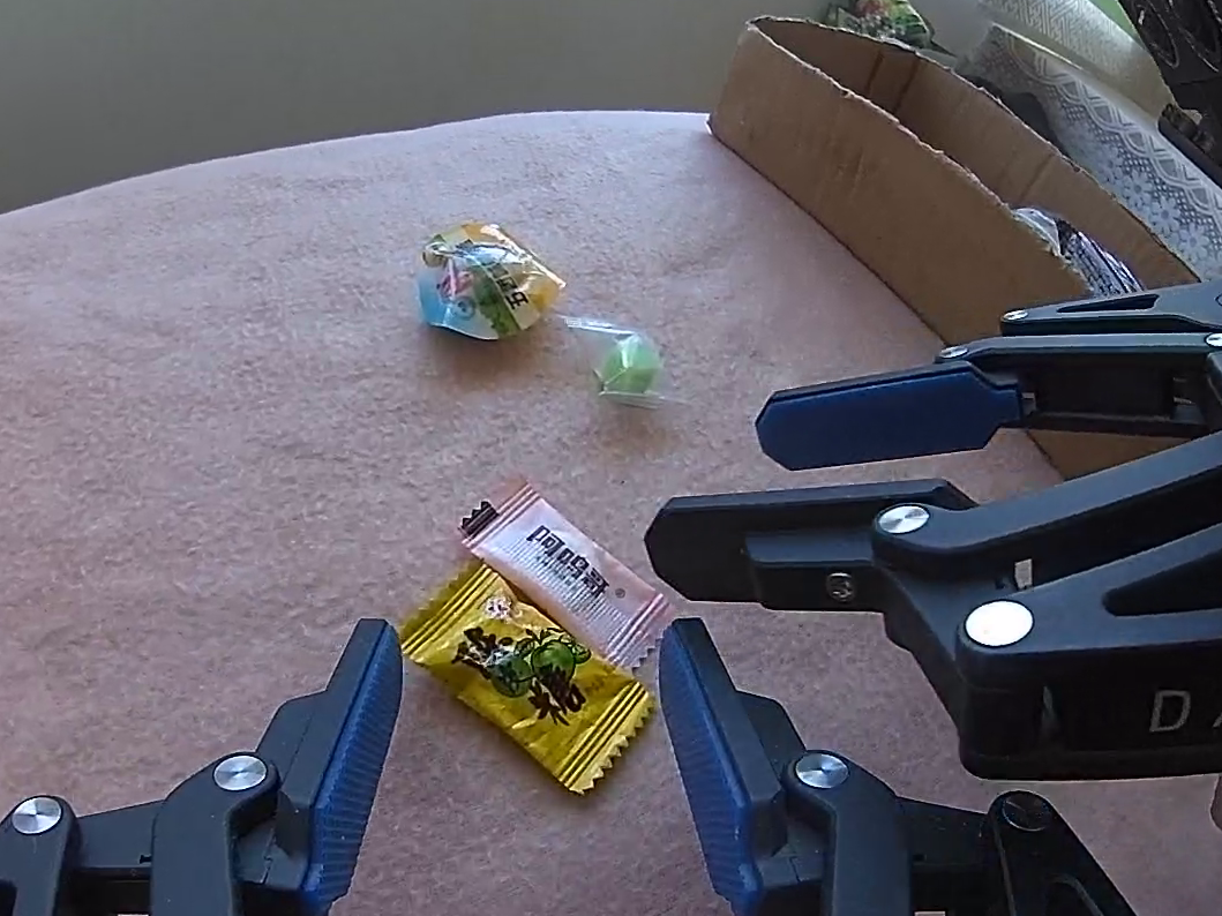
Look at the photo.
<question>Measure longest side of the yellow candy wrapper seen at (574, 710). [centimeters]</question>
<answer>Around 4.7 centimeters.</answer>
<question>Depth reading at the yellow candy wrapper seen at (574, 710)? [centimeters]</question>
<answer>Around 13.0 centimeters.</answer>
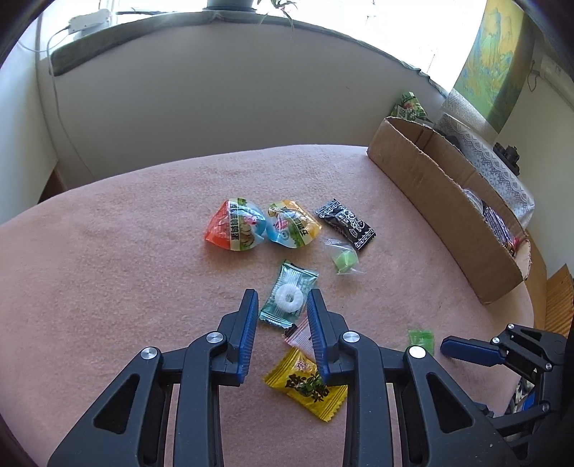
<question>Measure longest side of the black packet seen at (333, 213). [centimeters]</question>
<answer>Around 5.0 centimeters.</answer>
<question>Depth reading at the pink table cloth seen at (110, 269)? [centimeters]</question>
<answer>Around 12.0 centimeters.</answer>
